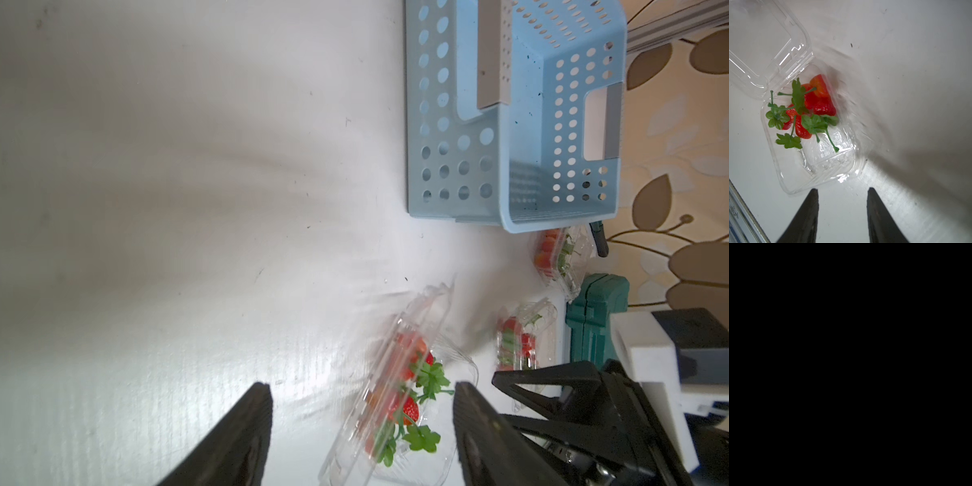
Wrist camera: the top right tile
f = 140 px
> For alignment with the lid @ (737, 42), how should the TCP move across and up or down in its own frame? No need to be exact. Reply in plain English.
Shift it 17 cm to the left and 10 cm up.
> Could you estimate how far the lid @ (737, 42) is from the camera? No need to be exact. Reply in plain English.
About 22 cm.
